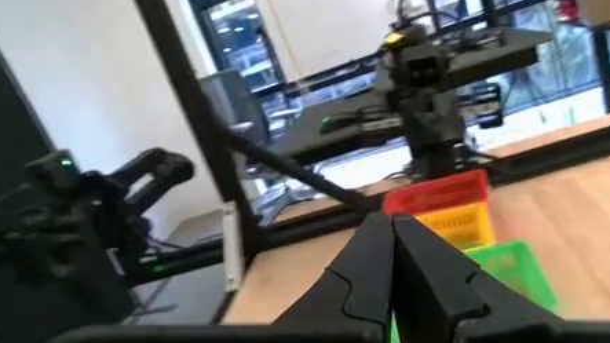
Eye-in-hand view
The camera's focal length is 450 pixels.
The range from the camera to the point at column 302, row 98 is 132.6 inches.
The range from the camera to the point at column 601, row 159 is 25.8 inches.
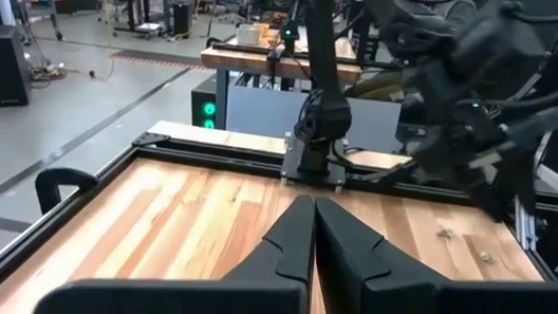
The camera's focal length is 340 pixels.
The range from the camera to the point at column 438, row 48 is 15.5 inches.
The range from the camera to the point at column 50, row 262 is 17.9 inches.
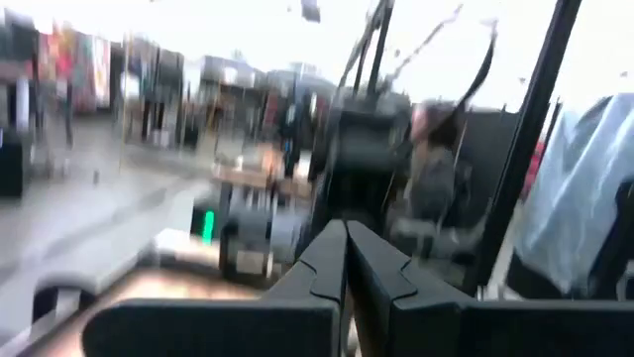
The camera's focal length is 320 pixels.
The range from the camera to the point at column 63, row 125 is 175.6 inches.
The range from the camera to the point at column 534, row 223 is 100.5 inches.
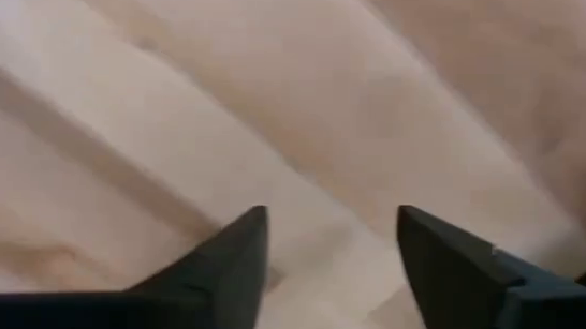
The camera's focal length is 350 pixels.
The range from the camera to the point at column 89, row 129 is 4.6 inches.
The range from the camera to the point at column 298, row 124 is 4.5 inches.
